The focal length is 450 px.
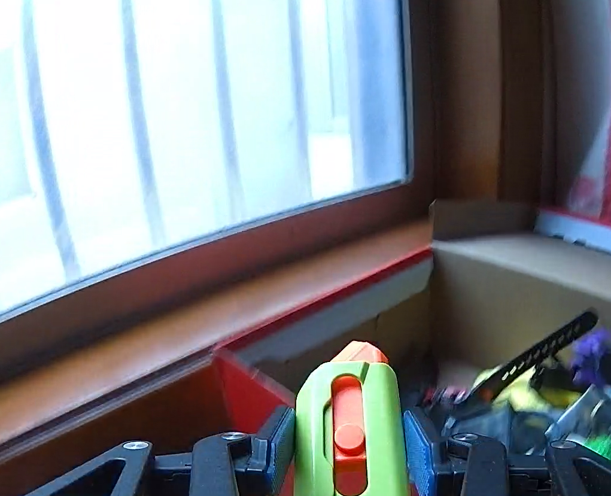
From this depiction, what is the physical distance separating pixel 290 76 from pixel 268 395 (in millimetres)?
485

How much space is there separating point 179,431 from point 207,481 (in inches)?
10.59

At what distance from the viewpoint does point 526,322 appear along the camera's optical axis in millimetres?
357

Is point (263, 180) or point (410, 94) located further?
point (263, 180)

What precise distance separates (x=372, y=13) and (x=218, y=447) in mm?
656

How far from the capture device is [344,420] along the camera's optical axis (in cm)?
13.8

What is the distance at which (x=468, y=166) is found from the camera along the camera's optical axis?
563 mm

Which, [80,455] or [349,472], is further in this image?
[80,455]

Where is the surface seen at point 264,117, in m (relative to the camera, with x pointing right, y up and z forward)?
(-0.058, 0.179, 0.597)

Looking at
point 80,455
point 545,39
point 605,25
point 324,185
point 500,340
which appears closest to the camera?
point 80,455

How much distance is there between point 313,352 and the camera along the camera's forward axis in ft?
1.13

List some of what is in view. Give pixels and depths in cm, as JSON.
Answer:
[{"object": "open red cardboard box", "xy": [492, 283], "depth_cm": 38.0}, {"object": "orange slider", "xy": [351, 451], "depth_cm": 12.4}]

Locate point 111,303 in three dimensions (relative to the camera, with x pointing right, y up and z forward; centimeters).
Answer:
(-17.6, -4.4, 37.7)

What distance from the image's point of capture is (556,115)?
54.1 centimetres

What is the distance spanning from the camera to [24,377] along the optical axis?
31.5 centimetres

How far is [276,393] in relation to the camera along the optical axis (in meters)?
0.24

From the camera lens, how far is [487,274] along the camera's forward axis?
1.252 ft

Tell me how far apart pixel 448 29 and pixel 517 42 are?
9.1 cm
